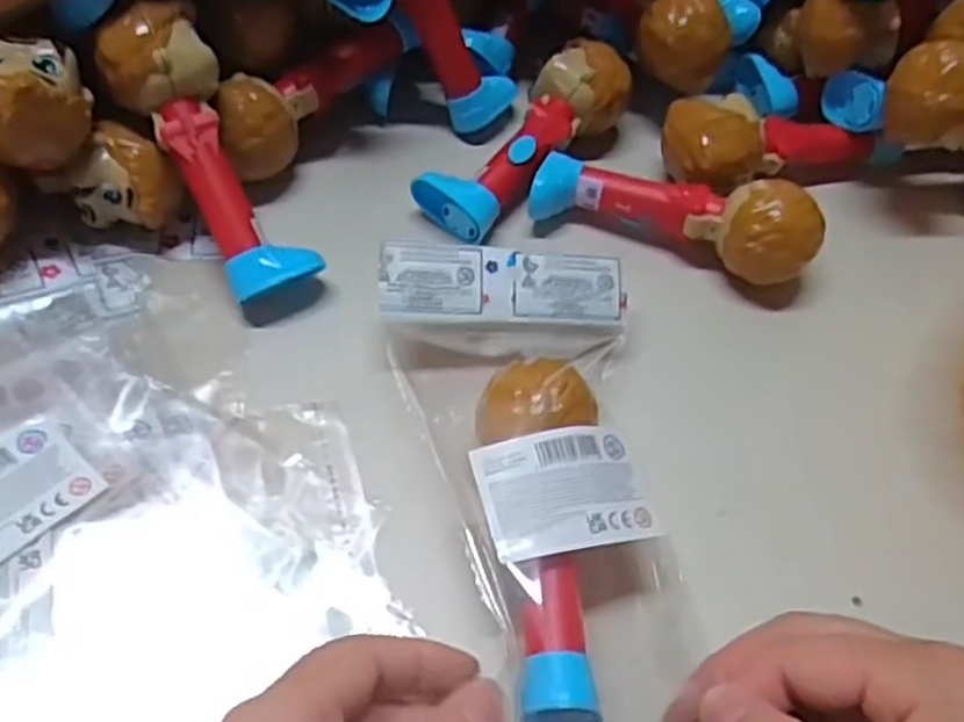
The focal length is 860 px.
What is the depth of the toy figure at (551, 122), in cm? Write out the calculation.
Endpoints: (432, 222), (620, 56)
Real size ≈ 11.4 cm
Size in pixels = sqrt((620 - 432)^2 + (222 - 56)^2) = 251 px
Depth = focal length * real size / size in pixels = 860 * 11.4 / 251 = 39.1 cm
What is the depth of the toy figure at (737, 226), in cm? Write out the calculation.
Endpoints: (538, 168), (819, 250)
Real size ≈ 12.9 cm
Size in pixels = sqrt((819 - 538)^2 + (250 - 168)^2) = 293 px
Depth = focal length * real size / size in pixels = 860 * 12.9 / 293 = 37.9 cm
